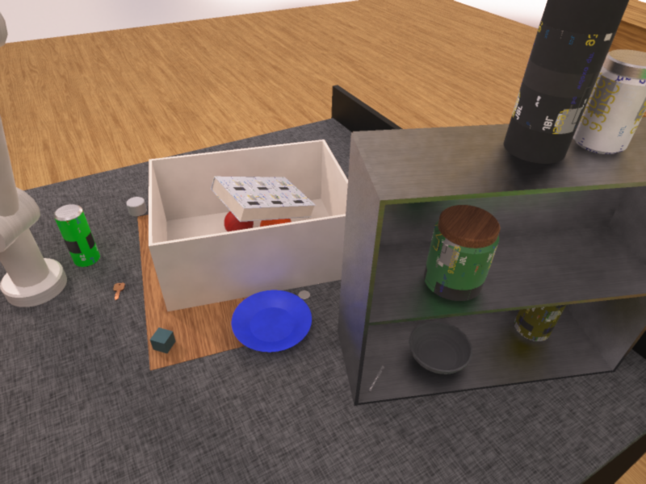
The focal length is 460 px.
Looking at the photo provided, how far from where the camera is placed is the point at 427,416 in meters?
0.756

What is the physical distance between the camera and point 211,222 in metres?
1.125

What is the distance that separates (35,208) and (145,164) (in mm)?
494

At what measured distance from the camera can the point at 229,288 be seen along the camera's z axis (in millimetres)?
917

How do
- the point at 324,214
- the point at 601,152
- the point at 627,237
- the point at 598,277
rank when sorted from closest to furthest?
the point at 601,152
the point at 598,277
the point at 627,237
the point at 324,214

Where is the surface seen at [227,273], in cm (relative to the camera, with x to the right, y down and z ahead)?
(-18.3, 6.0, 89.0)

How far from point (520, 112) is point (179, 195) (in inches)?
30.93

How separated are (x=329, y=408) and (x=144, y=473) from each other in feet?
0.958

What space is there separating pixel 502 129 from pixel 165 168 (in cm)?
71.9

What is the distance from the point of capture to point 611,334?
82.0 cm

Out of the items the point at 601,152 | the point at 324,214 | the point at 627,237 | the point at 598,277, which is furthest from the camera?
the point at 324,214

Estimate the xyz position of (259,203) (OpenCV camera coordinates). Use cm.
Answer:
(-12.5, -7.6, 91.6)

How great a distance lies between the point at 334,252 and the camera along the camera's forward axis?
3.060 feet

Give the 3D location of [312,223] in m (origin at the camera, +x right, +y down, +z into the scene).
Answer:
(-0.020, -0.035, 0.869)

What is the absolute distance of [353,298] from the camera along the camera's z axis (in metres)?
0.698

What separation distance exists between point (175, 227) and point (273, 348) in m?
0.444

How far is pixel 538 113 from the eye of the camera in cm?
53.5

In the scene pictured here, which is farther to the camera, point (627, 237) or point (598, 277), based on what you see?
point (627, 237)

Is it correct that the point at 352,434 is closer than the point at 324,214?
Yes

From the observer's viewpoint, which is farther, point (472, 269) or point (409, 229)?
point (409, 229)

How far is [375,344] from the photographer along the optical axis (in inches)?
33.73

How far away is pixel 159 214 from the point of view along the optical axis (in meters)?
0.997

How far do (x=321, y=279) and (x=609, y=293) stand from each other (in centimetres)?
51.3
